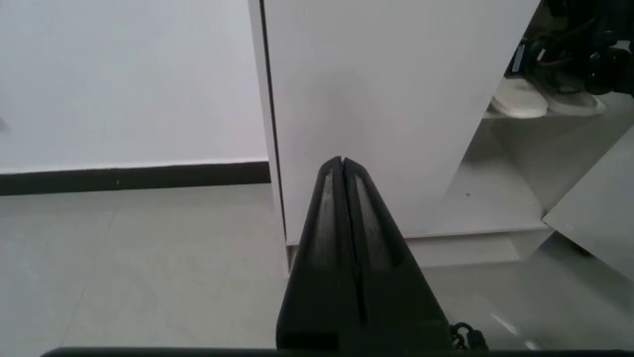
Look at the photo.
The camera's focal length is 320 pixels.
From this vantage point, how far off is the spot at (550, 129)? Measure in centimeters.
49.5cm
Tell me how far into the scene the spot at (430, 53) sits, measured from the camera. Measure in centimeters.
26.7cm
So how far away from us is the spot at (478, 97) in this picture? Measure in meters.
0.304m
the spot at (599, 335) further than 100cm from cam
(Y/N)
N
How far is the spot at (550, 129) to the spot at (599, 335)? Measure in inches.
14.2in
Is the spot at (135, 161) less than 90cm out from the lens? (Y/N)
Y
